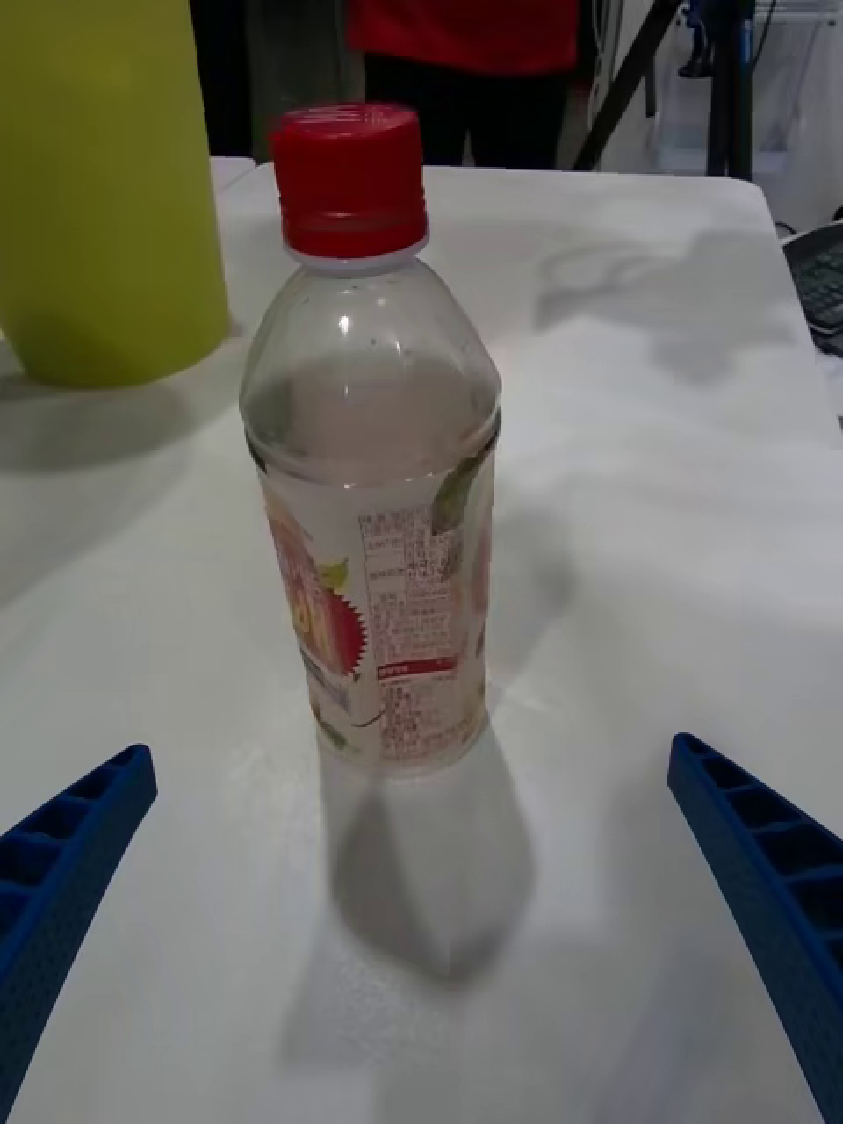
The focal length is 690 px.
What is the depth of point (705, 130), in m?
2.237
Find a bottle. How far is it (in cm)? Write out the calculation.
Location: (369, 424)
Opposite edges: (246, 431), (494, 443)
Apparent size = sqrt((494 - 246)**2 + (443 - 431)**2) = 248 px
Real size ~ 6.2 cm
Depth = focal length * real size / apparent size = 690 * 6.2 / 248 = 17.2 cm
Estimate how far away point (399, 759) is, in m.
0.251
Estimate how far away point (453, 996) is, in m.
0.209
